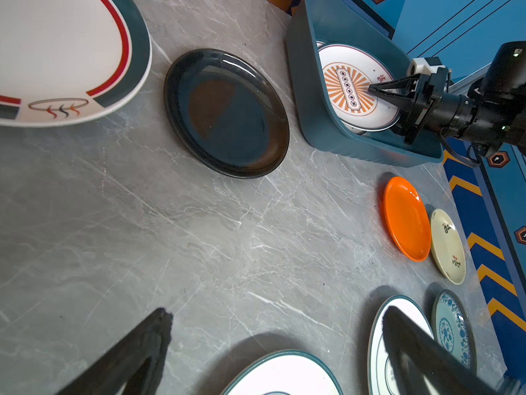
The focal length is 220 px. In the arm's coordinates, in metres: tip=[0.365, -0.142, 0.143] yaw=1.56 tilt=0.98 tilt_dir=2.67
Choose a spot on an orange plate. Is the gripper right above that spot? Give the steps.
Orange plate: at (404, 209)
Going straight down, the gripper lands at: (192, 303)
Offset right in the image: about 0.389 m
Offset up in the image: about 0.145 m
Image right, in the arm's axes = (cos(yaw), sin(yaw)) = (cos(1.56), sin(1.56)) = (0.011, 1.000)
Image up, in the arm's axes = (-sin(yaw), cos(yaw)) = (-1.000, 0.011)
Move = offset right * image right + offset up * image up = 0.389 * (0.011, 1.000) + 0.145 * (-1.000, 0.011) = (-0.141, 0.391) m
New position = tip + move = (0.365, -0.142) + (-0.141, 0.391) = (0.224, 0.249) m
Length of the move = sqrt((-0.141)^2 + 0.391^2) = 0.416 m
Lined up (within 0.02 m)? 0.416 >= 0.02, so no
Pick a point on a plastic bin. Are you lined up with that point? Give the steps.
Plastic bin: at (325, 21)
Going straight down, the gripper lands at: (192, 303)
Offset right in the image: about 0.158 m
Offset up in the image: about 0.415 m
Image right, in the arm's axes = (cos(yaw), sin(yaw)) = (cos(1.56), sin(1.56)) = (0.011, 1.000)
Image up, in the arm's axes = (-sin(yaw), cos(yaw)) = (-1.000, 0.011)
Move = offset right * image right + offset up * image up = 0.158 * (0.011, 1.000) + 0.415 * (-1.000, 0.011) = (-0.413, 0.163) m
New position = tip + move = (0.365, -0.142) + (-0.413, 0.163) = (-0.048, 0.021) m
Length of the move = sqrt((-0.413)^2 + 0.163^2) = 0.444 m
Lined up (within 0.02 m)? 0.444 >= 0.02, so no
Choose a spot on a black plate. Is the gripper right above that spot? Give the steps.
Black plate: at (222, 102)
Going straight down, the gripper lands at: (192, 303)
Offset right in the image: about 0.007 m
Offset up in the image: about 0.208 m
Image right, in the arm's axes = (cos(yaw), sin(yaw)) = (cos(1.56), sin(1.56)) = (0.011, 1.000)
Image up, in the arm's axes = (-sin(yaw), cos(yaw)) = (-1.000, 0.011)
Move = offset right * image right + offset up * image up = 0.007 * (0.011, 1.000) + 0.208 * (-1.000, 0.011) = (-0.208, 0.009) m
New position = tip + move = (0.365, -0.142) + (-0.208, 0.009) = (0.157, -0.133) m
Length of the move = sqrt((-0.208)^2 + 0.009^2) = 0.208 m
Lined up (within 0.02 m)? 0.208 >= 0.02, so no
